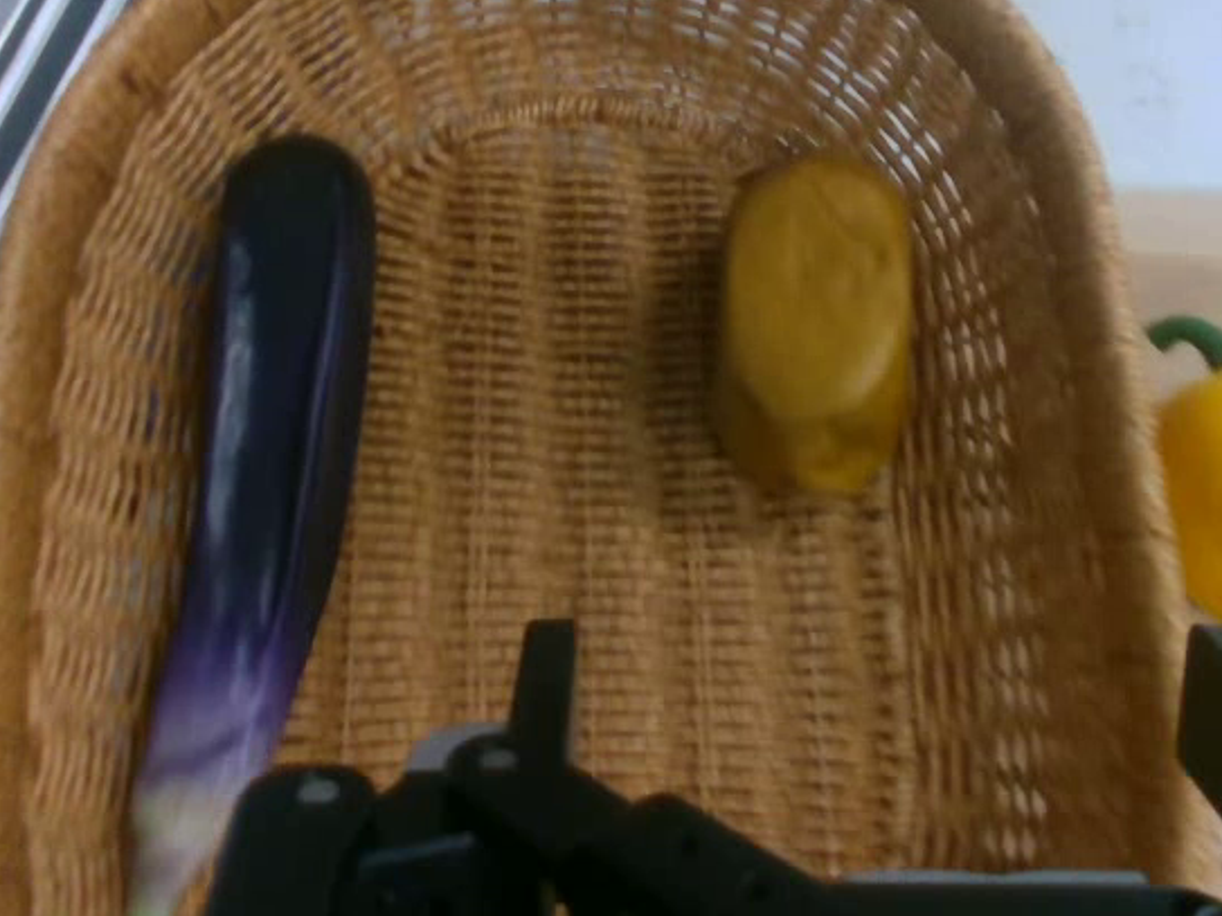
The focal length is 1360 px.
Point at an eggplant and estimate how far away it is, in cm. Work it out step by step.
Location: (289, 343)
Endpoints: (208, 857), (318, 141)
Size in pixels = sqrt((318 - 208)^2 + (857 - 141)^2) = 724 px
Actual size ≈ 18.2 cm
Depth = focal length * actual size / size in pixels = 1360 * 18.2 / 724 = 34.2 cm
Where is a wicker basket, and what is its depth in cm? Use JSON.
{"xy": [919, 674], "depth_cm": 35.1}
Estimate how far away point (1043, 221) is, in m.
0.335
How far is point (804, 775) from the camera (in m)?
0.344
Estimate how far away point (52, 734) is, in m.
0.309
